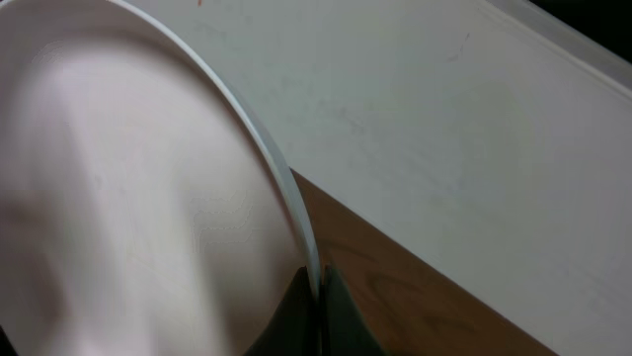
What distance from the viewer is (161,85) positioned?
0.409ft

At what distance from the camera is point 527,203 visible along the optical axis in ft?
1.44

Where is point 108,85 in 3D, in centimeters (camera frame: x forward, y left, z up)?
(13.2, 8.5, 3.8)

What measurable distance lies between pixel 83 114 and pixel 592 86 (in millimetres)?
481

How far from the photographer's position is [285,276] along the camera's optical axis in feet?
0.38

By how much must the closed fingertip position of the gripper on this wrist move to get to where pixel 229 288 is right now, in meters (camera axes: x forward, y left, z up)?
(0.033, 0.033, -0.010)

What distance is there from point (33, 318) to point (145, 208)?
0.08 m

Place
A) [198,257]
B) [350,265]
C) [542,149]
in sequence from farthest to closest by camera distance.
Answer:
[350,265], [542,149], [198,257]

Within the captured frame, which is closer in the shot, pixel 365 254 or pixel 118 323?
pixel 118 323

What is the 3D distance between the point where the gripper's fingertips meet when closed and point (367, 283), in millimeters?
409

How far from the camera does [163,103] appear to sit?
0.13m

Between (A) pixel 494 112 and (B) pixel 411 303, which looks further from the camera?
(B) pixel 411 303

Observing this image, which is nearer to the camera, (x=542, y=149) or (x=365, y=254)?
(x=542, y=149)

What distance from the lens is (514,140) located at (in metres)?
0.41

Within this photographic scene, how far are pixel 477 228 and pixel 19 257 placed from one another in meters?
0.51

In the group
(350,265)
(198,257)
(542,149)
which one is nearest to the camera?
(198,257)

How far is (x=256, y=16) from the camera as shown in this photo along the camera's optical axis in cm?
46.2

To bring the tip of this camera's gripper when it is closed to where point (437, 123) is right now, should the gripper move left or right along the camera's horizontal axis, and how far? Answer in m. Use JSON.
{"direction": "right", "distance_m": 0.170}

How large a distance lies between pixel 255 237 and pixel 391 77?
1.218 feet

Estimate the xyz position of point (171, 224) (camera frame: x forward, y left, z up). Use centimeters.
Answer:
(13.7, 6.1, -2.1)

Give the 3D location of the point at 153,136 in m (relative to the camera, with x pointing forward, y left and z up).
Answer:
(0.131, 0.066, 0.016)

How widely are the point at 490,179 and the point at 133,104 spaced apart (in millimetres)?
448

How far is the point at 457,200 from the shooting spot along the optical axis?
47.5 centimetres

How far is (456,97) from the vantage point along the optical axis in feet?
1.36

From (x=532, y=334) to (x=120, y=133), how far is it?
67.1 cm

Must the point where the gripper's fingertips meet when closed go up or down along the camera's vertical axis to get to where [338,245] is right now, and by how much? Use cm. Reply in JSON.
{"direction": "down", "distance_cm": 7.3}

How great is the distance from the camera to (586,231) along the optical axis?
428 millimetres
